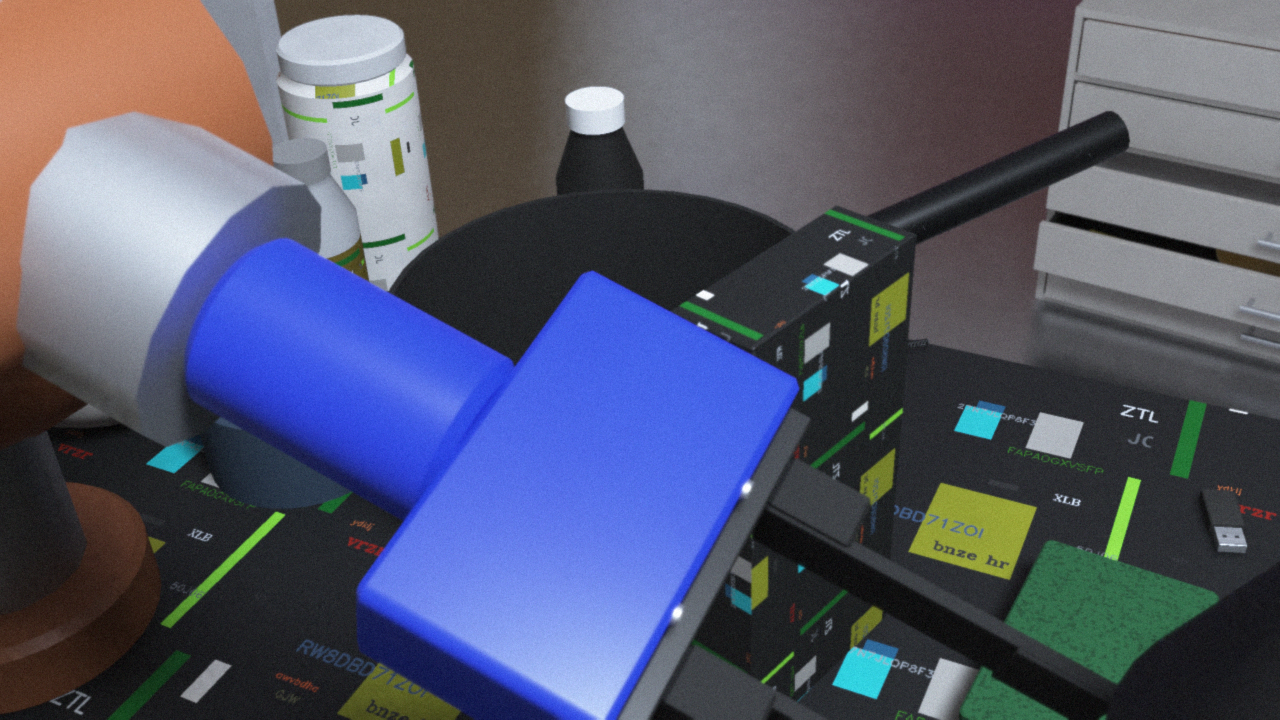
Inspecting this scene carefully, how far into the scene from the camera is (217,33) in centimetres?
33.0

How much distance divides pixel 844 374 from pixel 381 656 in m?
0.24

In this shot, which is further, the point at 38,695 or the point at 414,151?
the point at 414,151

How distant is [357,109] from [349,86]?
0.01 meters

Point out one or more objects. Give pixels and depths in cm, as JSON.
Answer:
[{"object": "USB stick", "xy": [1223, 519], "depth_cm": 62.9}]

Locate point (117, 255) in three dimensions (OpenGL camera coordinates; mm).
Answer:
(-109, 22, -290)

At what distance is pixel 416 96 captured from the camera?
0.80m

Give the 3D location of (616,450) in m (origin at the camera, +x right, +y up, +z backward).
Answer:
(-0.005, -0.020, -0.299)

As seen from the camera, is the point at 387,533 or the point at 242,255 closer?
the point at 242,255

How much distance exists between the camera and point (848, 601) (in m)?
0.56

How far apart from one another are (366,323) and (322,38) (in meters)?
0.52

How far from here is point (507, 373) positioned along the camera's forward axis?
308 millimetres

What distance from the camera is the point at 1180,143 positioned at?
214.1 cm

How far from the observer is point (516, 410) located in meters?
0.30

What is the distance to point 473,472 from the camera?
29.1cm

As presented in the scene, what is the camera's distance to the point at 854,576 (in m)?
0.31

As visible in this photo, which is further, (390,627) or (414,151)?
(414,151)

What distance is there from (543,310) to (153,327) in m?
0.43
